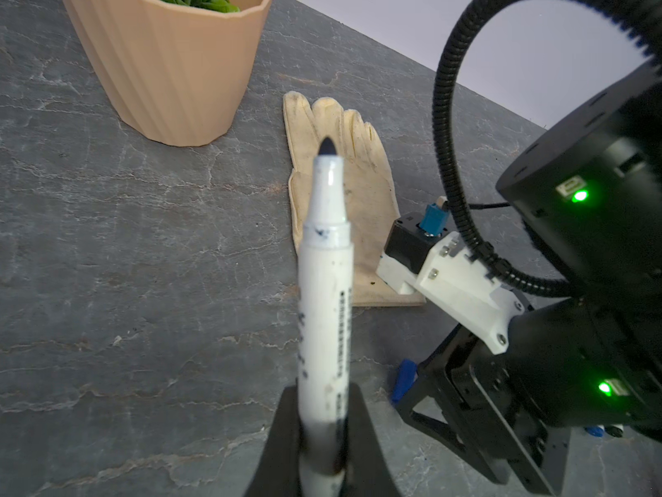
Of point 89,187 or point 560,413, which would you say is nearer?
point 560,413

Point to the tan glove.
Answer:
(351, 194)

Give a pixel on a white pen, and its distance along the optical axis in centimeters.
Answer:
(325, 301), 6.2 centimeters

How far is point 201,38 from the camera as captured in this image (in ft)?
0.532

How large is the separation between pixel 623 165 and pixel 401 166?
0.296 metres

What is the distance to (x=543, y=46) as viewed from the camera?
538 millimetres

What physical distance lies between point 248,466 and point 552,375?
18.2cm

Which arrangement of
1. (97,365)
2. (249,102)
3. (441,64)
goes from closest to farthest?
(441,64) → (97,365) → (249,102)

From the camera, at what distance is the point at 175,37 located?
156 mm

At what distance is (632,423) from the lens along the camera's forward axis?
13.2cm

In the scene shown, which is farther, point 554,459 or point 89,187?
point 89,187

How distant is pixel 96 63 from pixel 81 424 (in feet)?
0.711

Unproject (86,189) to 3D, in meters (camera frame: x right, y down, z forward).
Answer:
(-0.187, -0.042, 0.201)

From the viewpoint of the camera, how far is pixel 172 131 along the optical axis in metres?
0.224

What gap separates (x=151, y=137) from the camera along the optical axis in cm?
23.0

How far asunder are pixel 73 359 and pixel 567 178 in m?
0.263

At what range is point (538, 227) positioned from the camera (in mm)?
122

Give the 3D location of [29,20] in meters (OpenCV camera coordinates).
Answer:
(-0.275, -0.193, 0.234)

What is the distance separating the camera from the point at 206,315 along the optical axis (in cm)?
20.4
